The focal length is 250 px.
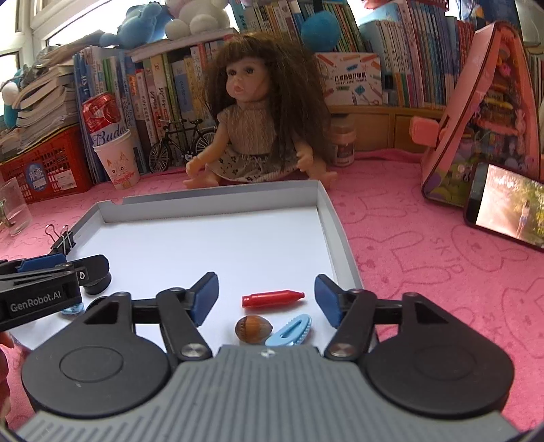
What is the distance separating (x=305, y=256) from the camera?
22.3cm

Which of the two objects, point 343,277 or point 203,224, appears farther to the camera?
point 203,224

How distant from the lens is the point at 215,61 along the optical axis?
12.36 inches

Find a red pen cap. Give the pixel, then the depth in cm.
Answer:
(272, 298), 17.6 cm

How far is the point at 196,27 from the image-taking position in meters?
0.357

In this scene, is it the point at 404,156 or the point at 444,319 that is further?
the point at 404,156

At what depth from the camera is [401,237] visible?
23.3cm

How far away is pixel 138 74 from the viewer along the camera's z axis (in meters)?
0.384

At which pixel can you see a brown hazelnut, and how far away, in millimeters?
(253, 328), 150 millimeters

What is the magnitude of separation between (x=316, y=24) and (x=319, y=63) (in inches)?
3.02

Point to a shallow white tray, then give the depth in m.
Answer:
(336, 231), 0.207 m

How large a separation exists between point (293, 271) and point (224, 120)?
26.2cm

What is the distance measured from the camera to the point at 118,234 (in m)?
0.281

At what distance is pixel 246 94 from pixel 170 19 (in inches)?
13.99

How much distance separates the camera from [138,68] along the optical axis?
1.258ft

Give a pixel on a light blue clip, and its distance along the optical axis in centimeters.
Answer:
(290, 330), 15.1 centimeters

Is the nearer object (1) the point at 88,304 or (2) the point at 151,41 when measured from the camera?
(1) the point at 88,304

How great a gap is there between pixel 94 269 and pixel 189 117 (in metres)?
0.350

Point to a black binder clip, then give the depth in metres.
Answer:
(62, 239), 0.220 metres

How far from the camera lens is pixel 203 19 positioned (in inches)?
13.81

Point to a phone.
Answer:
(506, 207)

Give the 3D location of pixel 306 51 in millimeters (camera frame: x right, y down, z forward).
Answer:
(55, -240, 310)

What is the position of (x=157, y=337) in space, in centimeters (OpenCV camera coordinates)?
(-8.1, 8.8, 15.7)
